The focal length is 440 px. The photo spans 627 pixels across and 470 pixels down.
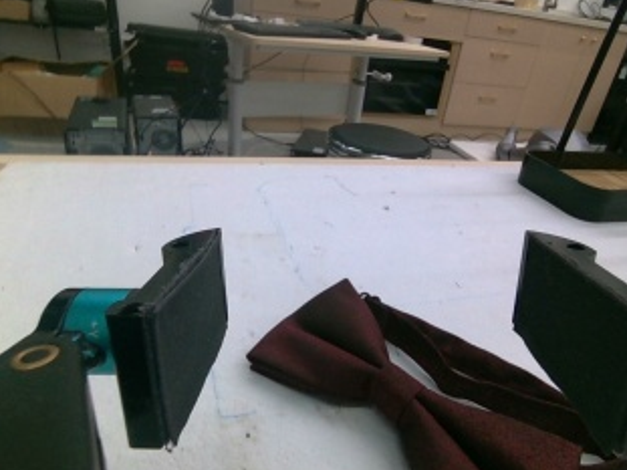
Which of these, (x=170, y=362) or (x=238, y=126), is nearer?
(x=170, y=362)

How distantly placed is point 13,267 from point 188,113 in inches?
90.73

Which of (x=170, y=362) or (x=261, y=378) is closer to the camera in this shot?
(x=170, y=362)

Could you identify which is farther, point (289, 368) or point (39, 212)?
point (39, 212)

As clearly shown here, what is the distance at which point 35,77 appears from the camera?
1.98 meters

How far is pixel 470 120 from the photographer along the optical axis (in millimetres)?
2871

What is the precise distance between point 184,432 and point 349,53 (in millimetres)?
1425

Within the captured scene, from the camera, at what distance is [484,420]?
0.14 meters

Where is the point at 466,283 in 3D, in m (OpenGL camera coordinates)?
(0.091, -0.029, -0.255)

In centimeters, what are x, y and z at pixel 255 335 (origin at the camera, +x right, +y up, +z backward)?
(-2.6, -4.6, -19.8)

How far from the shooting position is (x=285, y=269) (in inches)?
9.74

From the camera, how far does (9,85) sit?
1.99 metres

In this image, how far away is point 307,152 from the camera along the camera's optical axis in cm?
222.6

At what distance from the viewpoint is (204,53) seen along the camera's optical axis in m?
2.25

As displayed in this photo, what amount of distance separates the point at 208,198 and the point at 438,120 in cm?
273.6

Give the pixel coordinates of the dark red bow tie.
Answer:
(406, 392)

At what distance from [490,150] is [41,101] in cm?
243.0

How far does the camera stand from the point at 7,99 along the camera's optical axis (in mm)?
2014
